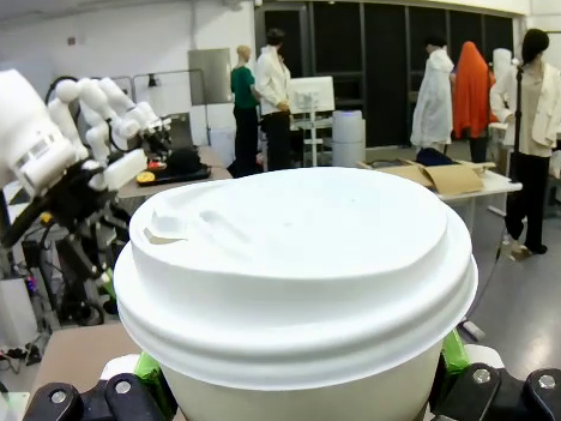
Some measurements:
Operator: Compare the depth of the surface at [386, 41] and the surface at [424, 155]; which is closer to the camera? Answer in a sentence.
Robot: The nearer one is the surface at [424, 155].
Operator: The surface at [505, 182]: less than 4 m from camera? Write 1 for yes and 0 for no.
Robot: 1
Operator: the depth at the surface at [19, 312]? Roughly is fine. Tell me briefly.
Robot: 2.2 m or so.
Operator: Along the viewing direction, how far away is the surface at [520, 336]? Roughly is fine. Answer in a sentence.
Robot: It's roughly 2.2 m from the lens.
Operator: Kindly provide the distance between the surface at [505, 182] and the surface at [424, 155]. Roughly is fine. Tell me briefly.
Robot: 0.4 m
Operator: From this vantage point, how far off is the surface at [12, 282]? Roughly is fine. Tell me briefly.
Robot: Depth: 2.1 m.
